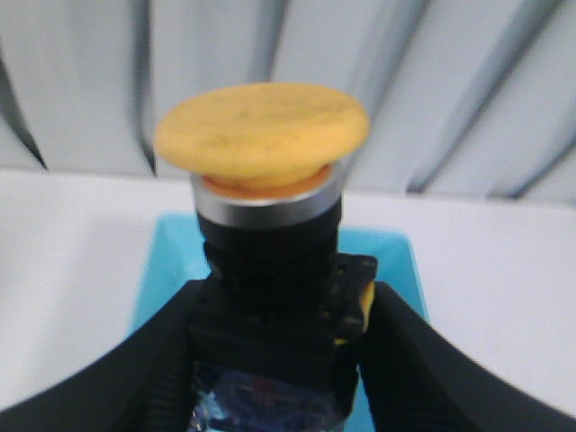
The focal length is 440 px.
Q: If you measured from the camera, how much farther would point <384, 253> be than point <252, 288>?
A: approximately 350 mm
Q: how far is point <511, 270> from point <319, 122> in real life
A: approximately 544 mm
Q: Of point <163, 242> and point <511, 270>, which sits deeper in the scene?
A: point <511, 270>
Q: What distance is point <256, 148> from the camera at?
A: approximately 78 mm
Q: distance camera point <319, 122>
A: approximately 84 mm
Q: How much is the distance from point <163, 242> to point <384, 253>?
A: approximately 216 mm
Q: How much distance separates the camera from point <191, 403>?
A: approximately 63 mm
